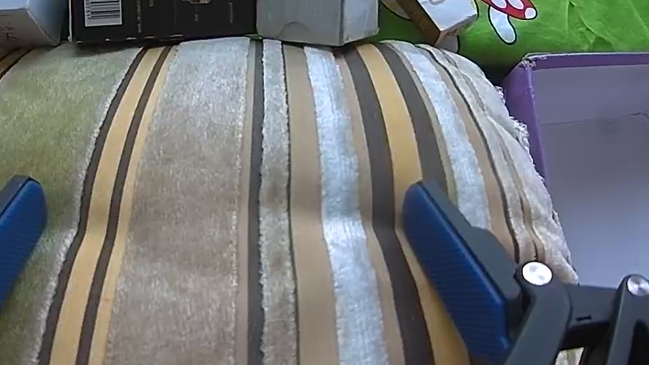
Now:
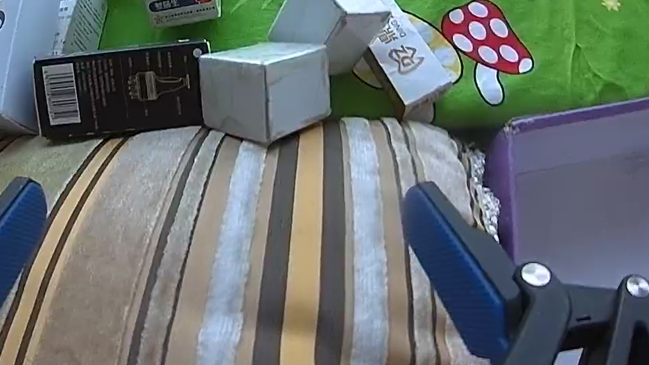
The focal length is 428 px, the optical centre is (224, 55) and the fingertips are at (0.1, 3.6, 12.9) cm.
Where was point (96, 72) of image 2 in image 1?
out of view
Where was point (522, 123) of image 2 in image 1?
[537, 59]
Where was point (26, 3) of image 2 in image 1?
out of view
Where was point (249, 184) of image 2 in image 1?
[332, 81]
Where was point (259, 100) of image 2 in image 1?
out of view
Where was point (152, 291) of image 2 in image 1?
[259, 192]
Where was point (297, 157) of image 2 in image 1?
[364, 63]
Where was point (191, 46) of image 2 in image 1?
out of view
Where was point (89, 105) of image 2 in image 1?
[134, 5]
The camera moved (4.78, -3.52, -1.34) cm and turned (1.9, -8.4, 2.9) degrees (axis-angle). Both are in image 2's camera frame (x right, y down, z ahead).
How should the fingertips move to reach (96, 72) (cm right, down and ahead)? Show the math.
Match in image 1: out of view, so can't triangulate
Depth ≈ 18.9 cm
Right of the camera ≈ -5.8 cm
Down from the camera ≈ 0.8 cm
Offset = (right, down, depth) - fingertips = (-5.8, 0.8, 18.9) - (0.1, 3.6, 12.9) = (-5.9, -2.8, 6.0) cm
Between the fingers? no
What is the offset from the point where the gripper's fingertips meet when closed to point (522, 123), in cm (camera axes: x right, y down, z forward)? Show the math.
Match in image 1: (537, 59)
Lens distortion: too large to triangulate
Depth ≈ 18.4 cm
Right of the camera ≈ 15.7 cm
Down from the camera ≈ 3.6 cm
Offset = (right, down, depth) - fingertips = (15.7, 3.6, 18.4) - (0.1, 3.6, 12.9) = (15.6, 0.0, 5.5) cm
Between the fingers? no
